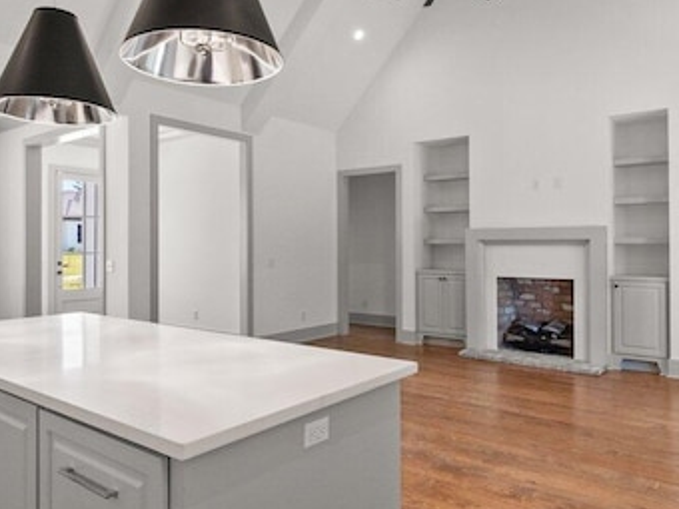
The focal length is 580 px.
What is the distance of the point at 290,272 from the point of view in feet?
23.6

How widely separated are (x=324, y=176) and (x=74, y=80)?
561 cm

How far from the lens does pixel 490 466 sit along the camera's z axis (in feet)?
10.9

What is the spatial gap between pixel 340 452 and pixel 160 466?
599 millimetres

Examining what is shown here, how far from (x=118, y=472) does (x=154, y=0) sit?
1223mm

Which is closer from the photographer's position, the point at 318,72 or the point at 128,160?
the point at 128,160

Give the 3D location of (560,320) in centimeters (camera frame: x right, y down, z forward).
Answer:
(227, 68, 610)

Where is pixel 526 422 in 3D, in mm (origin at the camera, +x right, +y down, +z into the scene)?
(1298, 1173, 4137)

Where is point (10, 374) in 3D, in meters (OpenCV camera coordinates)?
(-1.02, 0.37, 1.74)

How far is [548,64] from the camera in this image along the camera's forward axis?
19.9ft

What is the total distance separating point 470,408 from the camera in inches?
176

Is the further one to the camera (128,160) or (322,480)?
(128,160)

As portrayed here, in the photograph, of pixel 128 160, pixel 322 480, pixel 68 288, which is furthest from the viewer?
pixel 68 288

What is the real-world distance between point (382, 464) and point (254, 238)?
5.04 meters

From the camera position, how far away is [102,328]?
2.75 metres

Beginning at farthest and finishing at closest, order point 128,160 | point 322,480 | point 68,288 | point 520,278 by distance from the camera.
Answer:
point 68,288 > point 520,278 > point 128,160 > point 322,480

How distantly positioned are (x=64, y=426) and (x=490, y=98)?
5897 millimetres

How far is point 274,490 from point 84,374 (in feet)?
2.41

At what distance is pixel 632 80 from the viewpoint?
5.63 m

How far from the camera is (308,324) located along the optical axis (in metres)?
7.43

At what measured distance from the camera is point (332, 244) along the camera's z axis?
776cm

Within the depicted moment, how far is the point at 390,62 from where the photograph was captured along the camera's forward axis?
7.21 m

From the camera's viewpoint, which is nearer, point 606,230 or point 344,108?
point 606,230
